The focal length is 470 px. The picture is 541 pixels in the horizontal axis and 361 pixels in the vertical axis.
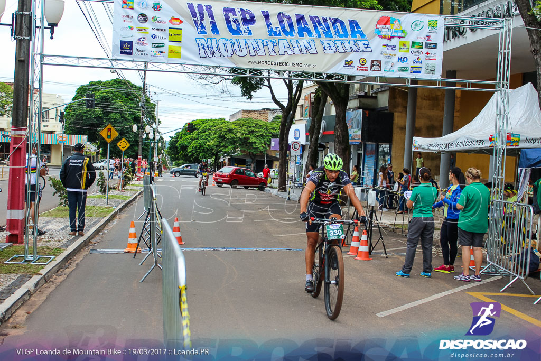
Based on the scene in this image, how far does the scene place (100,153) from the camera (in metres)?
68.6

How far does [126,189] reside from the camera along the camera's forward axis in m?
27.7

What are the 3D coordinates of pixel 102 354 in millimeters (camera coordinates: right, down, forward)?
(-1540, 1601, 4297)

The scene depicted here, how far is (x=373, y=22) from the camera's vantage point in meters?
10.5

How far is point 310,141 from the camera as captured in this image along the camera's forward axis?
2506cm

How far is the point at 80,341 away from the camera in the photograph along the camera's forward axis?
4.61 m

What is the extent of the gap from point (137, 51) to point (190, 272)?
16.5ft

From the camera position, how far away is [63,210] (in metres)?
15.4

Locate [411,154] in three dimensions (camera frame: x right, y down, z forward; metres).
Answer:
(7.21, -1.35, 23.97)

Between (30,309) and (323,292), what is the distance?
149 inches

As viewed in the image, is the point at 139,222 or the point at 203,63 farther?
the point at 139,222

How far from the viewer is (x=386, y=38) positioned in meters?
10.5

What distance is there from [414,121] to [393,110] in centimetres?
191

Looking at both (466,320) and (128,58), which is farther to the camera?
(128,58)

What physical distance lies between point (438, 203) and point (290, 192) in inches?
815

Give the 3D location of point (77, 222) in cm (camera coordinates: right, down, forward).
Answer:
(-460, 99, 1116)

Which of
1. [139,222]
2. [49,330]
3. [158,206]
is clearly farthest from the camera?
[158,206]

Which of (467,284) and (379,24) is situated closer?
(467,284)

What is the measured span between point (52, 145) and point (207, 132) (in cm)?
2348

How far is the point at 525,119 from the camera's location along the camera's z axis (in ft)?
36.8

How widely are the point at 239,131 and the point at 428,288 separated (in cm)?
5660

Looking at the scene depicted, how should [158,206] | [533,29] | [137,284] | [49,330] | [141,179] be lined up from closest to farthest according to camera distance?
1. [49,330]
2. [137,284]
3. [533,29]
4. [158,206]
5. [141,179]

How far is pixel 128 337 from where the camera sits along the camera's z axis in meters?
4.71
